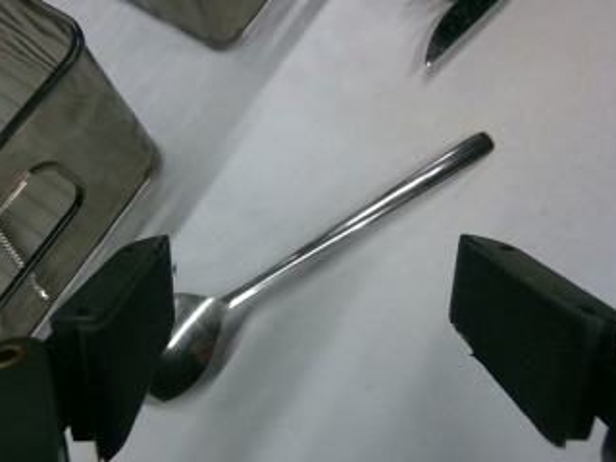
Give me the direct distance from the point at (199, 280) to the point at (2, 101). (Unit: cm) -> 12.9 cm
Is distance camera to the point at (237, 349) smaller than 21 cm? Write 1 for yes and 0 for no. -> 1
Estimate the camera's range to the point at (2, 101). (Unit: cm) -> 18.6 cm
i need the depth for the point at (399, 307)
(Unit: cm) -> 16.7 cm
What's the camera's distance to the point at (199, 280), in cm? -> 16.9 cm
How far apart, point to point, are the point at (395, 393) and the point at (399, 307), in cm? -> 3.2 cm
